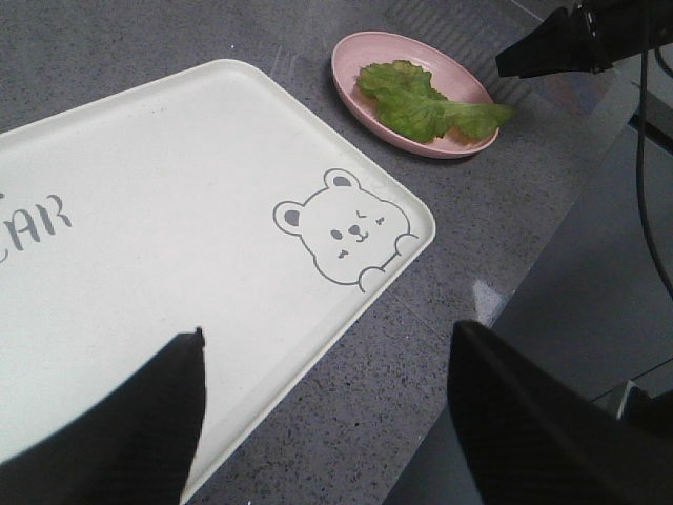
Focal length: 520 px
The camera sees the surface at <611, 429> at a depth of 7.5 cm.
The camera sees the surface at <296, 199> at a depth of 43.2 cm.
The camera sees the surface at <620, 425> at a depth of 7.7 cm.
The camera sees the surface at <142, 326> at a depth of 32.3 cm.
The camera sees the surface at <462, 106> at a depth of 55.8 cm.
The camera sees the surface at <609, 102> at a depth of 75.6 cm.
